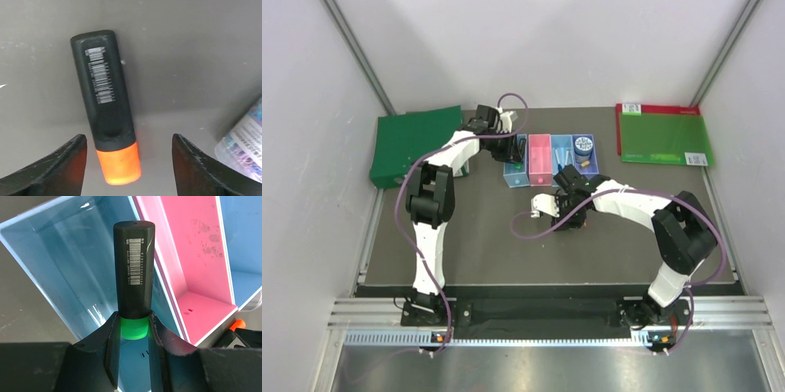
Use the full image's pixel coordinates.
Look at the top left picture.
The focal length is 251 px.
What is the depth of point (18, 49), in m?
0.14
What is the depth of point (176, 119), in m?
0.18
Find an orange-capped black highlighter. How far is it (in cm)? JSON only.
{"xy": [104, 111], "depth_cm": 14.7}
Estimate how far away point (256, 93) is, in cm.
17.6
